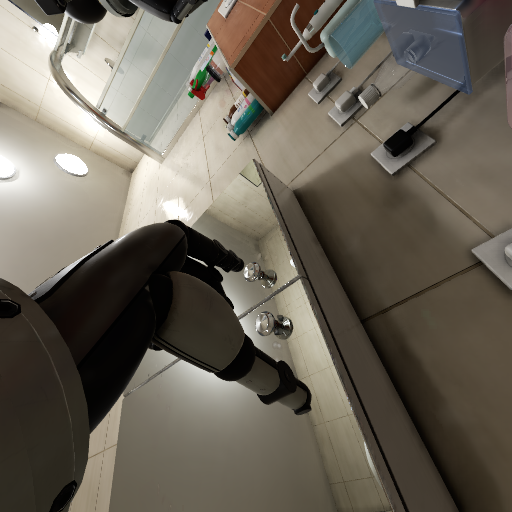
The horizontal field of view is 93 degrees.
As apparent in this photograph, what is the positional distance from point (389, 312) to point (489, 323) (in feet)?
0.383

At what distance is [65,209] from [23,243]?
0.445 metres

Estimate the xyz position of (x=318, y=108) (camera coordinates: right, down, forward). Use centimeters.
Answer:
(18.4, -43.5, 70.6)

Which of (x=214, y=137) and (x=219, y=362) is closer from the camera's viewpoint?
(x=219, y=362)

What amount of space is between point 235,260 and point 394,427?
28.6cm

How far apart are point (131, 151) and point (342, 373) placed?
2.935m

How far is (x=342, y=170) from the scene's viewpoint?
561 millimetres

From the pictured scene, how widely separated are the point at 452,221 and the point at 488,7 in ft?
0.813

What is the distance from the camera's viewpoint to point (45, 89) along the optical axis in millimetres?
2018

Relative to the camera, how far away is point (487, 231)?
33.8 cm

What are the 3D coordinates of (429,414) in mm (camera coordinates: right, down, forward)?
(229, 209, 316)

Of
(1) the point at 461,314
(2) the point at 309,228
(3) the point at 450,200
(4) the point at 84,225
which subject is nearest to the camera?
(1) the point at 461,314

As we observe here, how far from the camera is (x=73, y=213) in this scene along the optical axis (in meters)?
1.893

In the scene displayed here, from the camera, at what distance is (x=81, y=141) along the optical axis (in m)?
2.362

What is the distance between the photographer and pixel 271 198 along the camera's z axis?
475mm

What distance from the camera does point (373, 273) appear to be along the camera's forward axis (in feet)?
1.409

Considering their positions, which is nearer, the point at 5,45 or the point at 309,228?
the point at 309,228

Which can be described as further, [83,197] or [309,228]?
[83,197]

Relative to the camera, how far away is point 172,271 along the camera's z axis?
8.1cm

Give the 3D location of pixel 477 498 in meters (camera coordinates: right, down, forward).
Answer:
(0.245, 0.269, 0.265)

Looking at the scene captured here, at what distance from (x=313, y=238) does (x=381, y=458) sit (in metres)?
0.374

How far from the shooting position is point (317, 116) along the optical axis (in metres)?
0.697

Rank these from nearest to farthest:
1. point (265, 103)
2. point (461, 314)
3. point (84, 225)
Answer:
1. point (461, 314)
2. point (265, 103)
3. point (84, 225)
